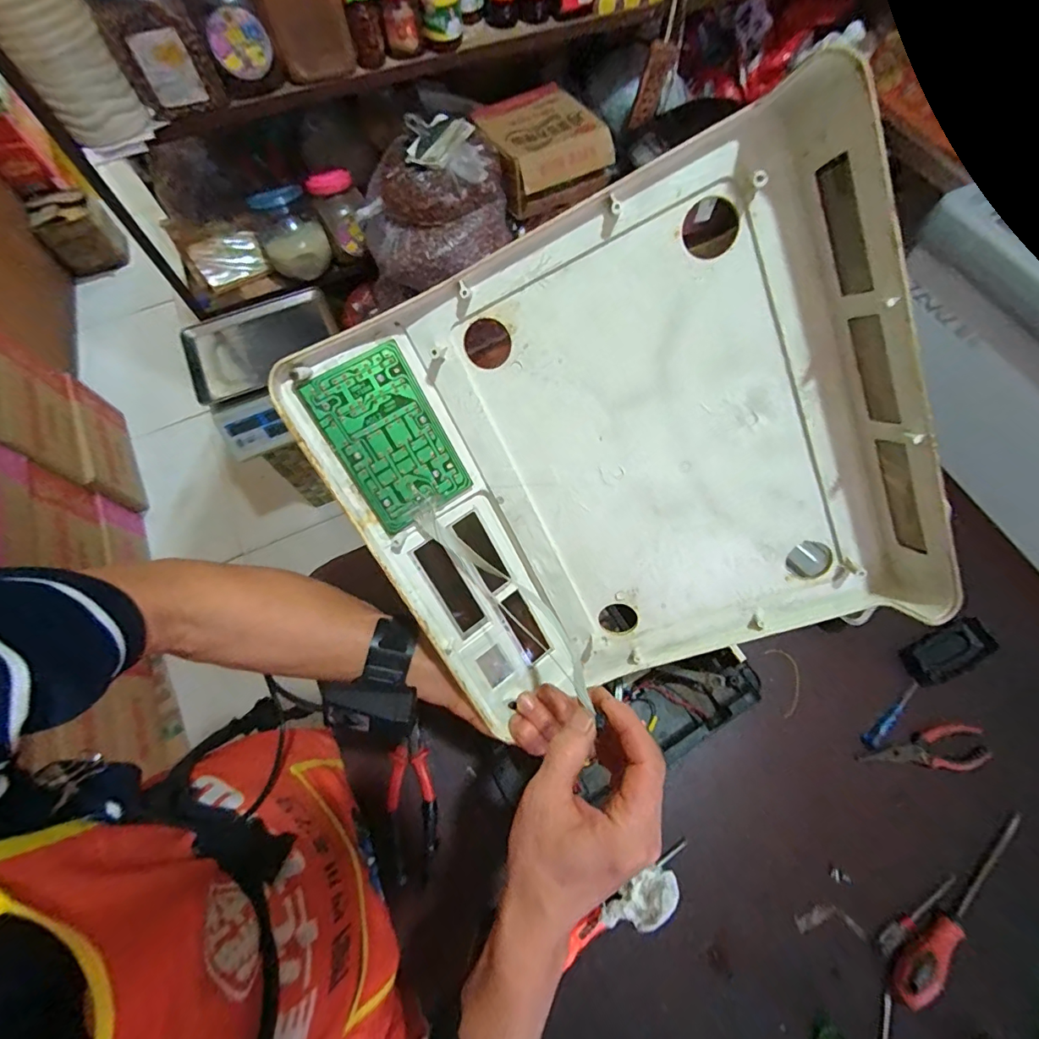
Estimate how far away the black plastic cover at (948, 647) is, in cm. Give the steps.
Opposite edges: (907, 674), (989, 632)
Actual size ≈ 12.1 cm
Apparent size = √((989 − 907)² + (674 − 632)²) = 92 px
Focal length ≈ 470 px
Depth = focal length × actual size / apparent size = 470 × 12.1 / 92 = 61.8 cm
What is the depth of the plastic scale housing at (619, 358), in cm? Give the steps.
Opposite edges: (283, 420), (872, 75)
Actual size ≈ 46.5 cm
Apparent size = √((872 − 283)² + (420 − 75)²) = 683 px
Depth = focal length × actual size / apparent size = 470 × 46.5 / 683 = 32.0 cm
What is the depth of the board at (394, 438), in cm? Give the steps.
Opposite edges: (326, 370), (410, 524)
Actual size ≈ 11.9 cm
Apparent size = √((410 − 326)² + (524 − 370)²) = 175 px
Depth = focal length × actual size / apparent size = 470 × 11.9 / 175 = 32.0 cm
